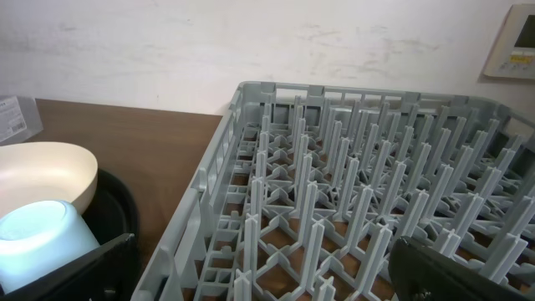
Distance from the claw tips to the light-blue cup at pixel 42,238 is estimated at 8 inches.
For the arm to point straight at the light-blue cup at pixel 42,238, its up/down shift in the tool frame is 3 inches down.
